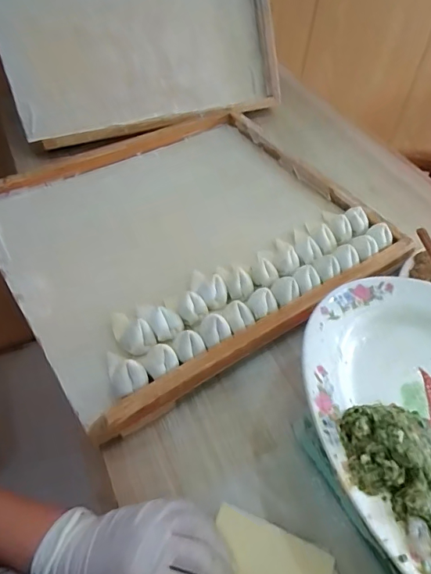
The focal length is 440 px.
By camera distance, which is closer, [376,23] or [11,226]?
[11,226]

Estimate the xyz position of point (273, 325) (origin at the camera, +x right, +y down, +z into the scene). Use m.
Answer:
(0.061, 0.041, 0.464)

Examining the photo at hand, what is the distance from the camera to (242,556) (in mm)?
345

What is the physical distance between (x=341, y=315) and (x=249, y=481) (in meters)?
0.170

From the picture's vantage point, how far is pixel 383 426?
31.3cm

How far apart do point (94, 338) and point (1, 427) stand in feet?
3.416

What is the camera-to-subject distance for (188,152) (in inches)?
28.22

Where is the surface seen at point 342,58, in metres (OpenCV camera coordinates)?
(0.342, -0.615, 1.184)

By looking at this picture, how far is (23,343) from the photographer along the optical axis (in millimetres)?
1347

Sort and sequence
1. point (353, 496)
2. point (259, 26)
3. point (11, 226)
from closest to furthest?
point (353, 496) < point (11, 226) < point (259, 26)

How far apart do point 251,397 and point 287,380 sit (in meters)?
0.044

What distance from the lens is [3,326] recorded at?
128.3 cm

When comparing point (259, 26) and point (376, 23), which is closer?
point (259, 26)

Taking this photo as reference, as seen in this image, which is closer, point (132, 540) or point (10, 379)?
point (132, 540)

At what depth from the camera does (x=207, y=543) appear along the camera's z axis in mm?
319

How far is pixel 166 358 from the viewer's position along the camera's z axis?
0.431 metres

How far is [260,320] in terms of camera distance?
47.1 centimetres

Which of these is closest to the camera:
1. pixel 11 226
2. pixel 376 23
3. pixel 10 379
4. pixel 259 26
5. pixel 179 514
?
pixel 179 514

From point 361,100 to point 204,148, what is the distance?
789 millimetres

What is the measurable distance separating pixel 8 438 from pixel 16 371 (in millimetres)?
199

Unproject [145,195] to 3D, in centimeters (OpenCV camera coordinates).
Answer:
(-10.4, -13.7, 65.9)

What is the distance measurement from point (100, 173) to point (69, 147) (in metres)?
0.112

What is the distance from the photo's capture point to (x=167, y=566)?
1.000 feet
